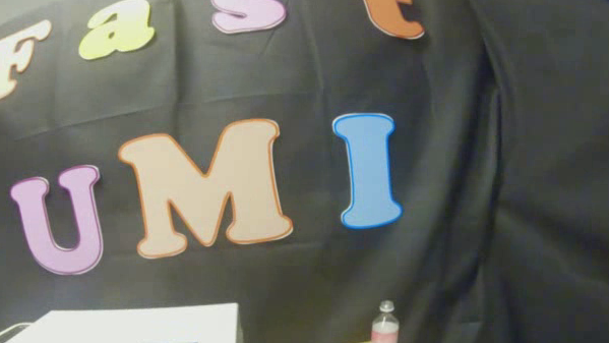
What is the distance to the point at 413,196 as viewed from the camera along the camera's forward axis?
2.638ft

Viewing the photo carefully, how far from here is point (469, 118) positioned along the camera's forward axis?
0.831 metres

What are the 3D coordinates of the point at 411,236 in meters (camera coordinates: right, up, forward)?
(0.279, -0.172, 0.793)

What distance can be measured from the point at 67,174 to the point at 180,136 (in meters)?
0.313

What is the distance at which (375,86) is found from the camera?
80.9 centimetres

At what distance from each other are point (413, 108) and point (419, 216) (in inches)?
12.48

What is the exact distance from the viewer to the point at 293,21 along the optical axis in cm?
79.4

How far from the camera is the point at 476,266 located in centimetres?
83.0

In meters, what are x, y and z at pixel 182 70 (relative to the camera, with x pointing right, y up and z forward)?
(-0.278, 0.299, 0.736)

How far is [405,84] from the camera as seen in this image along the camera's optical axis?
2.712ft

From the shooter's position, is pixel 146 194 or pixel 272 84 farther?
pixel 272 84

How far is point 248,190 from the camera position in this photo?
0.729 meters

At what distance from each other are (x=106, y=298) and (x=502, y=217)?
1116 millimetres

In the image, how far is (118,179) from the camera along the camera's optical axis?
0.682m

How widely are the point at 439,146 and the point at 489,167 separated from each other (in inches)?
7.08

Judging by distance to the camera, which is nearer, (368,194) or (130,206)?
(130,206)

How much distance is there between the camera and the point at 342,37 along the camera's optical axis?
2.651ft

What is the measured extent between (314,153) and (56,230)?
2.277ft

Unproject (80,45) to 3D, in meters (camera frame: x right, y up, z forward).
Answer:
(-0.574, 0.460, 0.696)

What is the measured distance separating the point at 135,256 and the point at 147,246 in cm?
4.5
